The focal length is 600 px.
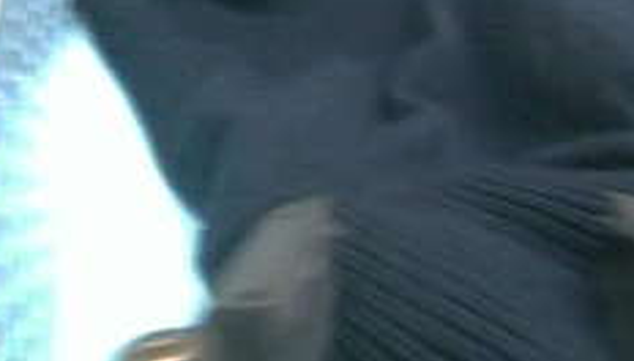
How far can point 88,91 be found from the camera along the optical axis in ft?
0.882

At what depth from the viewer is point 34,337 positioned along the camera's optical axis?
0.578 feet

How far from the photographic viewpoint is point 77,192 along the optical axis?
0.231 m

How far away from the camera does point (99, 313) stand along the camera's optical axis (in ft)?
0.650

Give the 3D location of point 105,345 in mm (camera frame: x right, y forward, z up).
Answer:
(-64, 191, -51)

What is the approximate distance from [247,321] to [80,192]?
17.6 centimetres

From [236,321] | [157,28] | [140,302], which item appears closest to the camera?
[236,321]

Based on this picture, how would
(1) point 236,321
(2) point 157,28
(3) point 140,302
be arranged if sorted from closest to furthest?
(1) point 236,321 < (3) point 140,302 < (2) point 157,28

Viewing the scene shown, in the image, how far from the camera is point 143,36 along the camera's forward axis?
268 millimetres

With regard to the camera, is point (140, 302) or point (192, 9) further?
point (192, 9)

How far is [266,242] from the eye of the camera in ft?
0.300

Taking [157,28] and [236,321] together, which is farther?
[157,28]

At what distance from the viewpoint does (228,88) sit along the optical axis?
237 mm

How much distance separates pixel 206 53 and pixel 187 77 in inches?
0.65

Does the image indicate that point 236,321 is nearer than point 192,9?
Yes

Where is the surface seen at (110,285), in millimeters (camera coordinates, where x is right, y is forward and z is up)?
(-66, 205, -35)

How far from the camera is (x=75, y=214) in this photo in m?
0.224

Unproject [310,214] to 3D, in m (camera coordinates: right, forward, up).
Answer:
(-0.001, 0.099, -0.006)

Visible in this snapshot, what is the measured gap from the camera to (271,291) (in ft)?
0.252

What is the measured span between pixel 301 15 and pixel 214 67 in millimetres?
52

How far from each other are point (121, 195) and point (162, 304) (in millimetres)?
51

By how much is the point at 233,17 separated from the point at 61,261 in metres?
0.132
